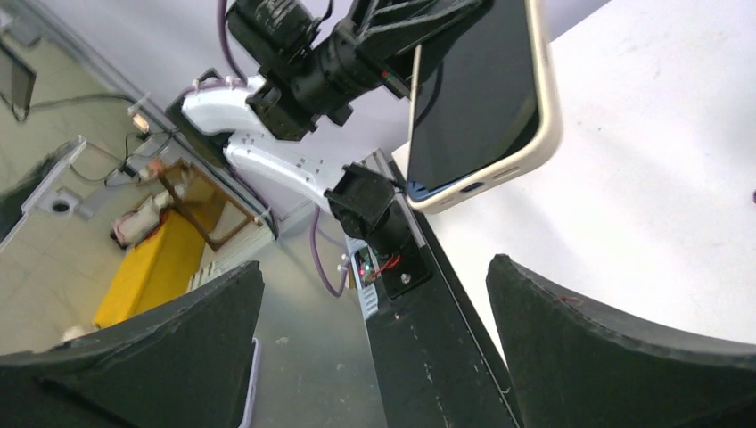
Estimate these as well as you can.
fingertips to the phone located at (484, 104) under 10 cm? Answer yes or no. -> Yes
